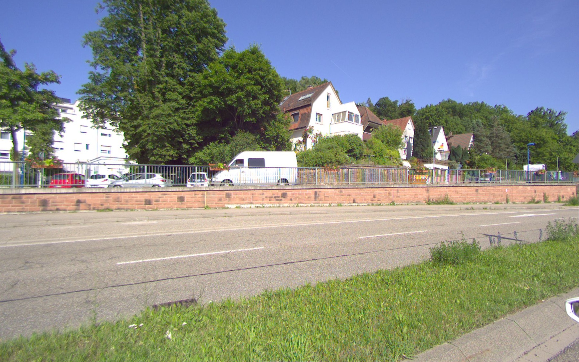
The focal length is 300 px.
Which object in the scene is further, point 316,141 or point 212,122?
point 212,122

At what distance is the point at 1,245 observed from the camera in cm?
653

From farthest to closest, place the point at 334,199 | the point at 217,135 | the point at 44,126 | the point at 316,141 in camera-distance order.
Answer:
the point at 217,135, the point at 316,141, the point at 334,199, the point at 44,126

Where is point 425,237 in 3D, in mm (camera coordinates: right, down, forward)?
(3654, 1417, 8120)

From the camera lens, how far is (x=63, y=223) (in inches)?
372

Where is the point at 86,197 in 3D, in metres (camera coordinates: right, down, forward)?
(-8.72, 0.58, 12.62)

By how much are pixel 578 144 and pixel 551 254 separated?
10.2 ft

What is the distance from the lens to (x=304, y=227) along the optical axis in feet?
31.0

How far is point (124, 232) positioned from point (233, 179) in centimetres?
784

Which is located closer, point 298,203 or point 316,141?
point 298,203

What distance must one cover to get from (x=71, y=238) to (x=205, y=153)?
844 inches

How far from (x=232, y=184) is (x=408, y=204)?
10358 mm

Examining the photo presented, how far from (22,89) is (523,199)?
33509 mm

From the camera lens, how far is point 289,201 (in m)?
17.0

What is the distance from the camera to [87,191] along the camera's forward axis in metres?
12.7

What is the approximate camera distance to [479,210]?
1642 centimetres

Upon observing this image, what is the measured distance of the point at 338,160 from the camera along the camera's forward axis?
2589 centimetres

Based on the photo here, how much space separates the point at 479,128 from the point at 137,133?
7394 centimetres

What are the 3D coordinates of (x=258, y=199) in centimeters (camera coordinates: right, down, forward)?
(-182, 88, 1627)

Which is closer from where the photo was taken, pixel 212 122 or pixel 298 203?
pixel 298 203

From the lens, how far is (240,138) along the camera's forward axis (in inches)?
924

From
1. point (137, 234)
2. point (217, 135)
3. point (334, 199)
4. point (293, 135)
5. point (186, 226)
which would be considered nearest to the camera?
point (137, 234)

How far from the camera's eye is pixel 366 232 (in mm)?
8761
